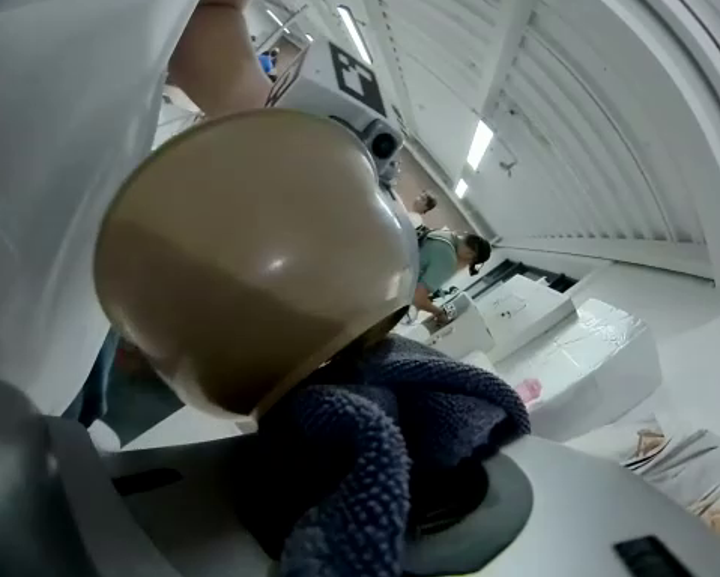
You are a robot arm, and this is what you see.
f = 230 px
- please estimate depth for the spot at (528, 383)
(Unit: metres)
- About 0.67 meters.
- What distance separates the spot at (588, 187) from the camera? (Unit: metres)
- About 1.28 meters.
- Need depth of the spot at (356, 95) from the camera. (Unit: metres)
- About 0.12 meters.
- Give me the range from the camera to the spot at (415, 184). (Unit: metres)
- About 4.36 meters.
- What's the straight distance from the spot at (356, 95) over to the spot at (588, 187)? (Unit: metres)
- About 2.37 meters.
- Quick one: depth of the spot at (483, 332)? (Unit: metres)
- About 1.13 meters.
